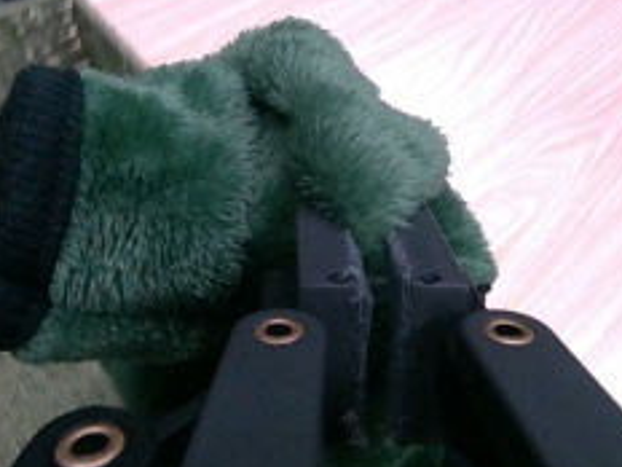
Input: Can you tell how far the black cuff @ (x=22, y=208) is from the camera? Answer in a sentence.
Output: The camera is separated from the black cuff @ (x=22, y=208) by 10 centimetres.
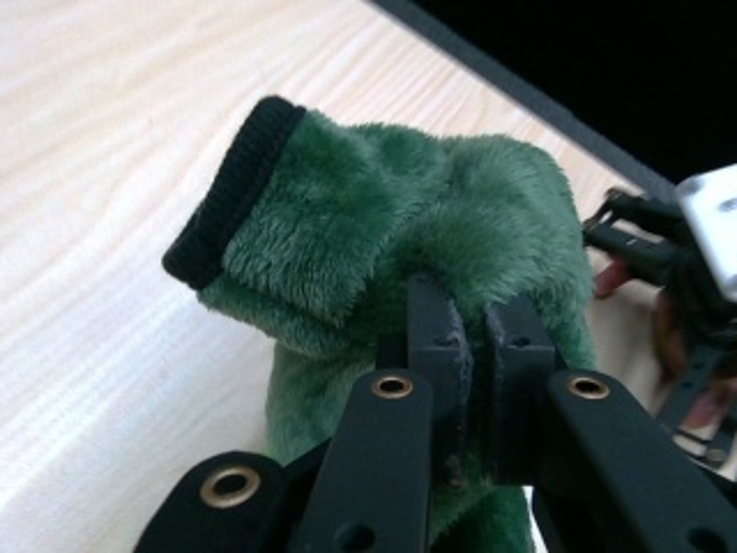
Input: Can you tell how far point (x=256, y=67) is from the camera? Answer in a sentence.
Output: The camera is separated from point (x=256, y=67) by 32 centimetres.
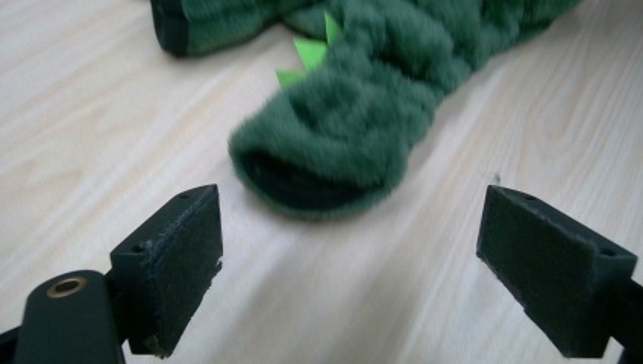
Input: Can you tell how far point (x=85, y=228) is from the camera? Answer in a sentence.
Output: The camera is separated from point (x=85, y=228) by 13 centimetres.
